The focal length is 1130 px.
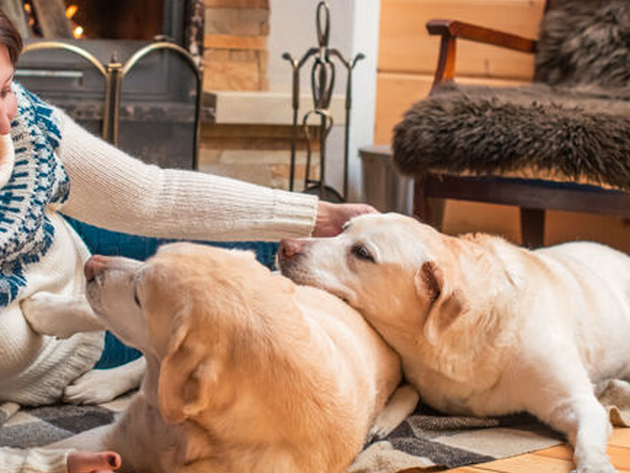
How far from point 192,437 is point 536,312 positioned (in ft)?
2.45

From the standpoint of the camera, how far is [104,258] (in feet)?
5.29

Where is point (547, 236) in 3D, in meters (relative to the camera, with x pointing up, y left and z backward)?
(0.00, -0.79, -3.90)

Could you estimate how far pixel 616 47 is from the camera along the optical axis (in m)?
3.35

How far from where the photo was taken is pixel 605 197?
9.56 feet

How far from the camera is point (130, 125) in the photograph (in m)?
3.60

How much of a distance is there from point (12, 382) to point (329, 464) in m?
0.60

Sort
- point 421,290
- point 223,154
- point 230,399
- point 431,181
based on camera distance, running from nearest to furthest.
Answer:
1. point 230,399
2. point 421,290
3. point 431,181
4. point 223,154

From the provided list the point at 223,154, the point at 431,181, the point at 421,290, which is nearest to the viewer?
the point at 421,290

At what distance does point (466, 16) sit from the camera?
3953 millimetres

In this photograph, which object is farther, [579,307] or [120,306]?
[579,307]

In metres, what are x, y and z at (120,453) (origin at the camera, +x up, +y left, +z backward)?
(-0.32, 0.29, -1.64)

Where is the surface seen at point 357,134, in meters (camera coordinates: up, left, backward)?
(0.36, -0.15, -4.02)

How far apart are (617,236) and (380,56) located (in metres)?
1.02

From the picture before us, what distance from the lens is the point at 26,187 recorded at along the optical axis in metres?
1.82

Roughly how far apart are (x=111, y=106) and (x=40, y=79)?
29 centimetres

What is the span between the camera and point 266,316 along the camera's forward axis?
1492 mm

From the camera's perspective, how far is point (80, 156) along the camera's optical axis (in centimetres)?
197

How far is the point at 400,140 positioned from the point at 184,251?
1572mm

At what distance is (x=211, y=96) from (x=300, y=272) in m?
1.91

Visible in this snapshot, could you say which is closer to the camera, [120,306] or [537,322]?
[120,306]

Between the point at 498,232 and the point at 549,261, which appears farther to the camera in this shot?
the point at 498,232

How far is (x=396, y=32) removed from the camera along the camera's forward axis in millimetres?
4015
